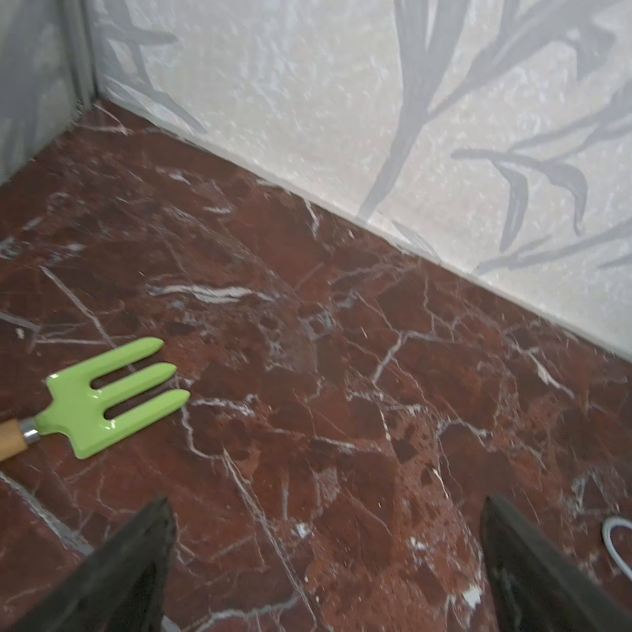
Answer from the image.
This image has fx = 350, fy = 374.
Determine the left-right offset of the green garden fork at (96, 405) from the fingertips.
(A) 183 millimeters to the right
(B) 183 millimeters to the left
(B) 183 millimeters to the left
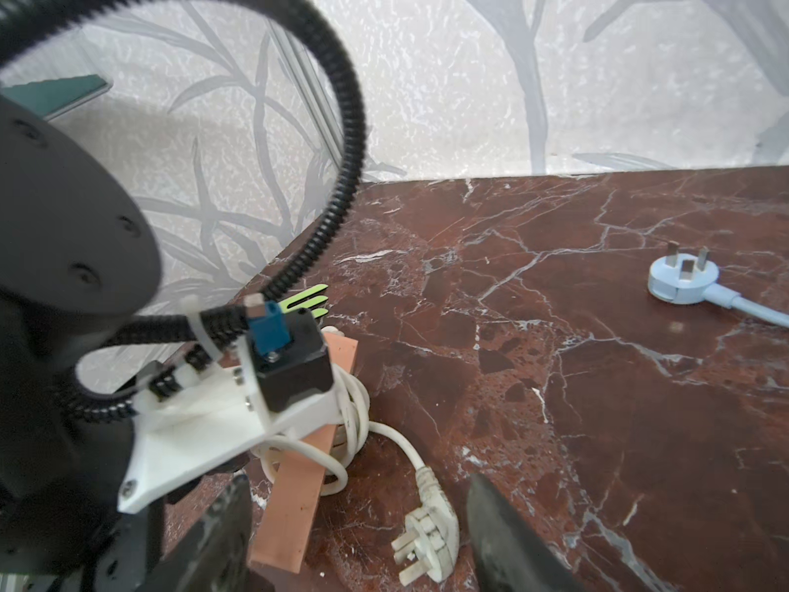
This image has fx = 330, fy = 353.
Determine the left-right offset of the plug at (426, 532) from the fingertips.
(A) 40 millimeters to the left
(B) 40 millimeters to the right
(B) 40 millimeters to the right
